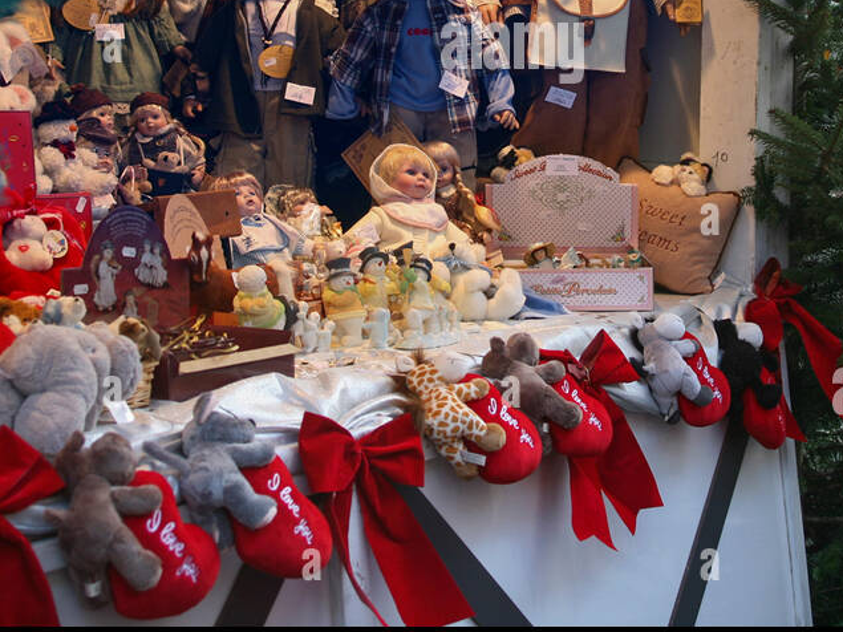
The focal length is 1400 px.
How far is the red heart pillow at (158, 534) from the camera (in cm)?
240.0
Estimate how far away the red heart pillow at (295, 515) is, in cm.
265.2
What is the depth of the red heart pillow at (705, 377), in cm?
401.6
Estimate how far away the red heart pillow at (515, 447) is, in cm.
321.9
